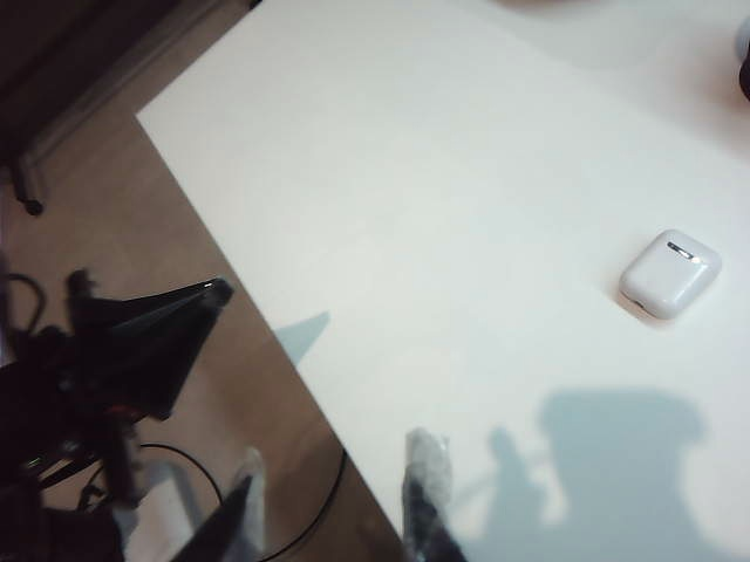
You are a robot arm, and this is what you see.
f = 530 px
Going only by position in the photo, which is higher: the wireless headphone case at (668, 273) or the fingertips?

the wireless headphone case at (668, 273)

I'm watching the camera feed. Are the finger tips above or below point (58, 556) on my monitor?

above

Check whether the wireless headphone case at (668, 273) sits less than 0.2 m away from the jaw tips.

no

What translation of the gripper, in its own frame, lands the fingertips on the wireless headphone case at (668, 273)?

0.186 m right / 0.093 m down / 0.233 m forward

